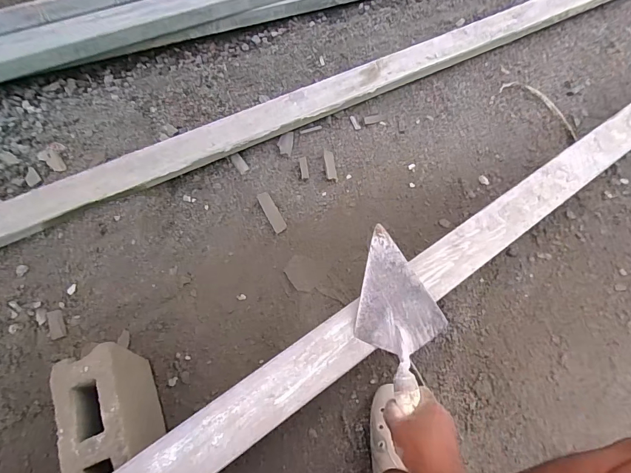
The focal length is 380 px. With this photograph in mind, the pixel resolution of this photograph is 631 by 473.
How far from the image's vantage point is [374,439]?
2.182 feet

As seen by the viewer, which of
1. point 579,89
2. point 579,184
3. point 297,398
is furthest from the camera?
point 579,89

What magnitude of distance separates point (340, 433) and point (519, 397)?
0.345 meters

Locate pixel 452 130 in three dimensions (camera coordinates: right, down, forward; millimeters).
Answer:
(376, -294, 1060)

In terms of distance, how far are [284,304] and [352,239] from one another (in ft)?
0.719

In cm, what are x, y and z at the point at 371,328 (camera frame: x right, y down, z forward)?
(8.3, 13.8, 56.7)

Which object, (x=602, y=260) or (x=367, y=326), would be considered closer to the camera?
(x=367, y=326)

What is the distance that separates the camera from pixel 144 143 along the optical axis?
92.0cm

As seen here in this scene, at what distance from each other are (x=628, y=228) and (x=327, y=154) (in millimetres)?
725

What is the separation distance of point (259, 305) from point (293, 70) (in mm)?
658

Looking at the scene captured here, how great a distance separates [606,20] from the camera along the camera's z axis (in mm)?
1314

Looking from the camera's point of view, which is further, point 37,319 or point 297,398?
point 37,319

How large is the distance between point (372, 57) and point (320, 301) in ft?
2.353

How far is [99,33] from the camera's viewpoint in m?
0.881

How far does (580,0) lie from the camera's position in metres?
1.206

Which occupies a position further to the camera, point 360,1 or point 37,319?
point 360,1

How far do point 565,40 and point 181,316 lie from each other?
142.7cm

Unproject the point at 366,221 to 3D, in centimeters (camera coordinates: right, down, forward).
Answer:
(11.9, -3.5, 90.3)

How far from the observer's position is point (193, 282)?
2.710 ft

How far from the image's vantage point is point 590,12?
1318mm

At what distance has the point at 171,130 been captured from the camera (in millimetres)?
966

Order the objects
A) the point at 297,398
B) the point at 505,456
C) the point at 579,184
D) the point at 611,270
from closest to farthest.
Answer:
the point at 297,398, the point at 505,456, the point at 579,184, the point at 611,270

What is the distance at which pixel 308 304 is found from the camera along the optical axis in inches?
31.81
